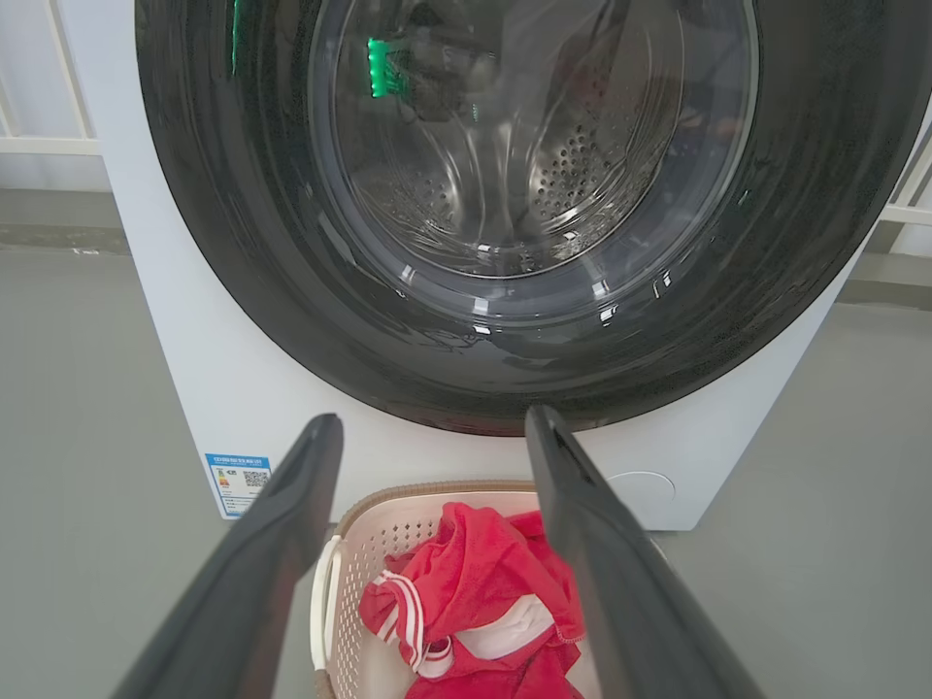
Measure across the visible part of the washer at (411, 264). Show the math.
True size ≈ 50.8 cm
Edges: (136, 264), (851, 264)
Size in the image = 851 − 136 = 715 px
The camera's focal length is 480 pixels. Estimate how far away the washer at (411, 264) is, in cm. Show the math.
Distance = focal length × true size ÷ size in the image = 480 × 50.8 ÷ 715 = 34.1 cm
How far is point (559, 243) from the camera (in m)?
0.39
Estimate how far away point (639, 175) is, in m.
0.35
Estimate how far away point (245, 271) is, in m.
0.34
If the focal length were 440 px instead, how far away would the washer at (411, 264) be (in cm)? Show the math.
Distance = focal length × true size ÷ size in the image = 440 × 50.8 ÷ 715 = 31.3 cm
